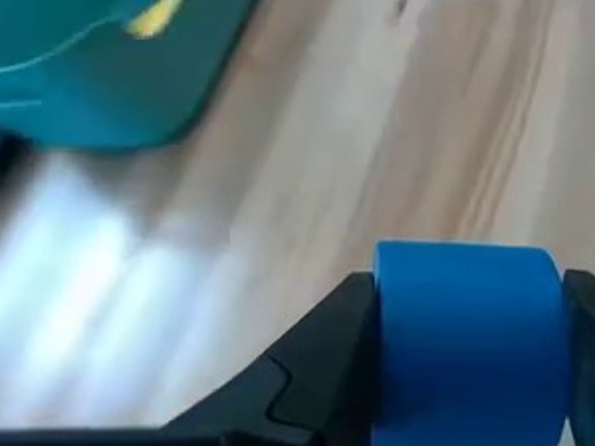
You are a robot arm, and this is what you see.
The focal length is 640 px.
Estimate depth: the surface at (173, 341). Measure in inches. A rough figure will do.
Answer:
About 11 inches
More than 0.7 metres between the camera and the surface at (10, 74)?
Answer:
Nope
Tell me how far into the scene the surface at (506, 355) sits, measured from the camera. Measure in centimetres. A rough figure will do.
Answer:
About 9 centimetres
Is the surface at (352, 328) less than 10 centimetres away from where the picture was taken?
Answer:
Yep
